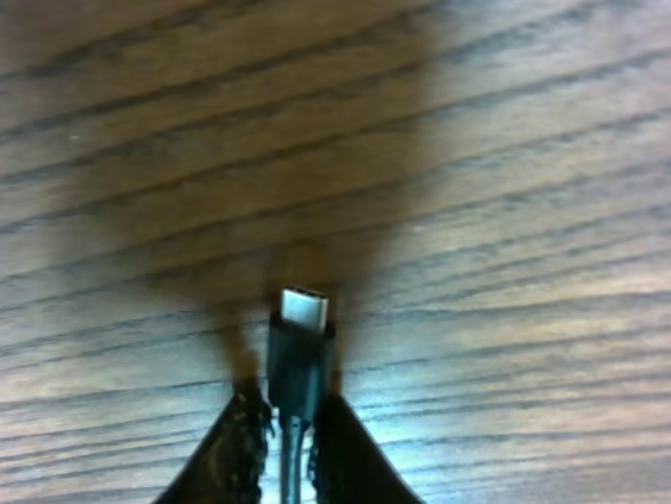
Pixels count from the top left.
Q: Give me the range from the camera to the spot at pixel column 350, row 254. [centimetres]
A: Around 8.2 centimetres.
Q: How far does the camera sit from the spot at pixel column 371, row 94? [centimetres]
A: Somewhere near 7.0 centimetres.
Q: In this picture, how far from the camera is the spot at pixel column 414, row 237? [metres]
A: Around 0.082 metres.
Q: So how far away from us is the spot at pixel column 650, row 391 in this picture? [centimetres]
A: It's about 10.3 centimetres away.
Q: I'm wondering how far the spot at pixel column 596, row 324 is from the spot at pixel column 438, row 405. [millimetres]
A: Around 35 millimetres, point to point.
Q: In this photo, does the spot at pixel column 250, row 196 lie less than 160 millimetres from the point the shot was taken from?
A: yes
